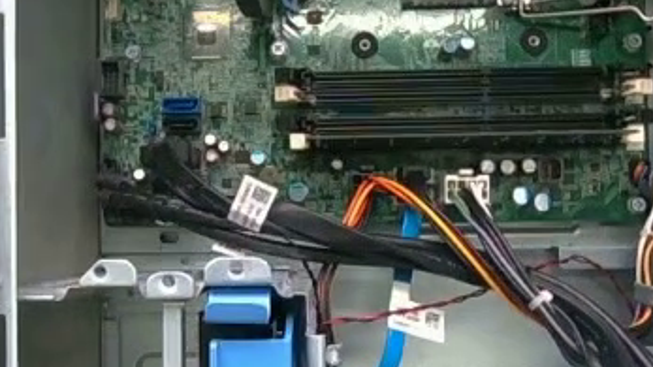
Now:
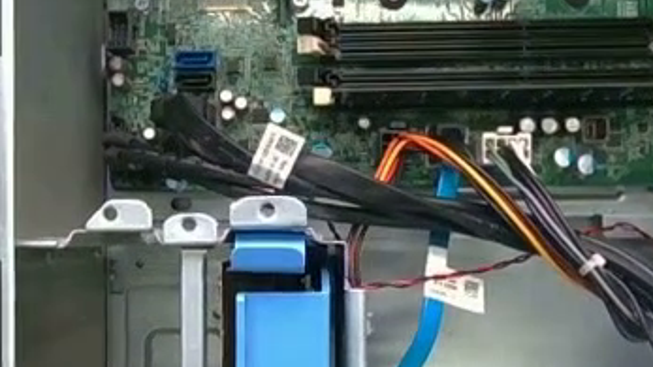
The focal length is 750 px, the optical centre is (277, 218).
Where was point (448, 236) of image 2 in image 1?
[411, 272]
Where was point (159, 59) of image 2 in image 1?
[148, 104]
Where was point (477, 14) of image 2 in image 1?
[441, 62]
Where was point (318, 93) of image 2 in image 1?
[294, 138]
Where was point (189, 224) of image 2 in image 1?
[168, 281]
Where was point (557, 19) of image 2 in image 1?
[516, 67]
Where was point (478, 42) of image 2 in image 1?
[443, 89]
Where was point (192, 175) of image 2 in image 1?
[177, 219]
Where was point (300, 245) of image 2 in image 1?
[265, 299]
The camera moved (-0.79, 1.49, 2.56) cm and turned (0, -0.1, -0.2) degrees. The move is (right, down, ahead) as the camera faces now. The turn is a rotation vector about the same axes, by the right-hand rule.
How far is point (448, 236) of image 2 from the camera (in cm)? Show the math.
Match in image 1: (411, 272)
Lens distortion: small
Without the rotation = (411, 272) rotated by (0, 0.1, 0.2) degrees = (412, 272)
Shift in x = 412 - 448 = -36 px
Pixels from centre = 412 - 277 = 135 px
Depth = (focal length * move right - pixels from centre * move ahead) / shift = (750 * (-0.79) - 135 * 2.56) / (-36) = (-592.5 - 345.6) / (-36) = -938.1 / (-36) = 26.1 cm
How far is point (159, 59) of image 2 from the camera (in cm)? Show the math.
Match in image 1: (148, 104)
Lens distortion: small
Without the rotation = (148, 104) rotated by (0, 0.1, 0.2) degrees = (150, 104)
Shift in y = 104 - 59 = 45 px
Pixels from centre = 104 - 218 = -114 px
Depth = (focal length * move down - pixels from centre * move ahead) / shift = (750 * 1.49 - (-114) * 2.56) / 45 = (1117.5 - (-291.84)) / 45 = 1409.34 / 45 = 31.3 cm
